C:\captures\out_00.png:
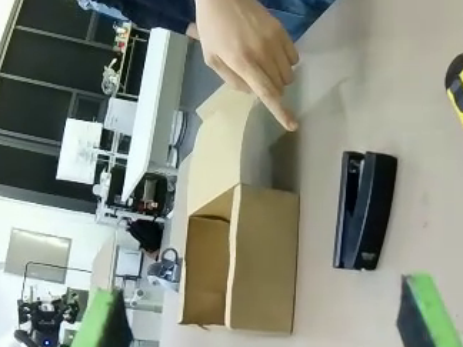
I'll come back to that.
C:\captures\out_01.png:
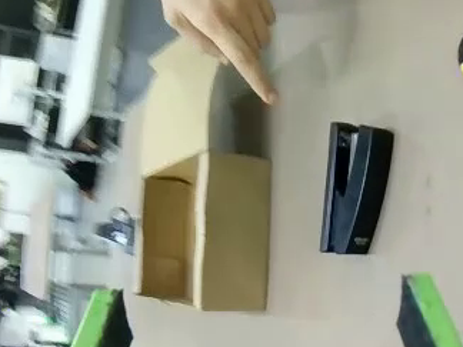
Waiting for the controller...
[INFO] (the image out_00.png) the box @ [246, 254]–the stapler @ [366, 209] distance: 0.20 m.
